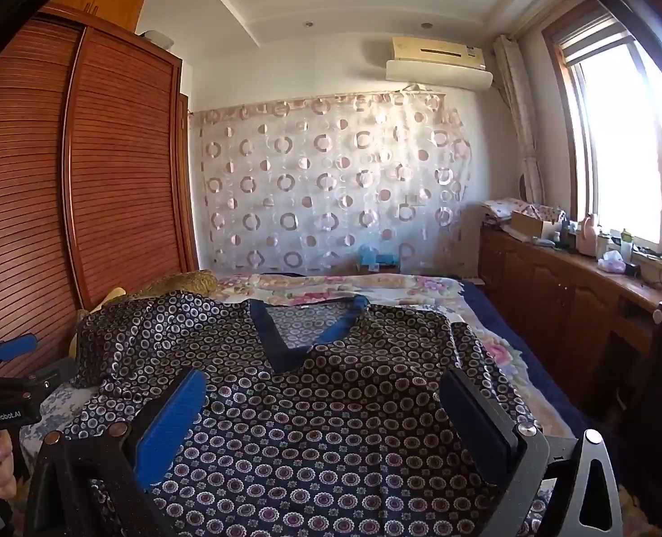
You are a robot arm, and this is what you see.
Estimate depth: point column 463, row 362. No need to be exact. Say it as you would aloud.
Thirty-three centimetres.
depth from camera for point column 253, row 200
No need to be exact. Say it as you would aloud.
Two hundred twenty-one centimetres.
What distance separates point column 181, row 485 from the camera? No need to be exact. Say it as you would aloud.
Sixteen centimetres.
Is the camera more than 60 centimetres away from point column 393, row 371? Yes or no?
No.
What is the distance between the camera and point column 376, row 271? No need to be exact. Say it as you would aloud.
Two hundred two centimetres.
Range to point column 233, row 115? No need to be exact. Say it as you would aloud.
Two hundred six centimetres.
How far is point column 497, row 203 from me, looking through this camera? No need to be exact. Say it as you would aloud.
One hundred eighty-eight centimetres.
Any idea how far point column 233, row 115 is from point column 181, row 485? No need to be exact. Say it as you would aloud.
Two hundred fifty-three centimetres.
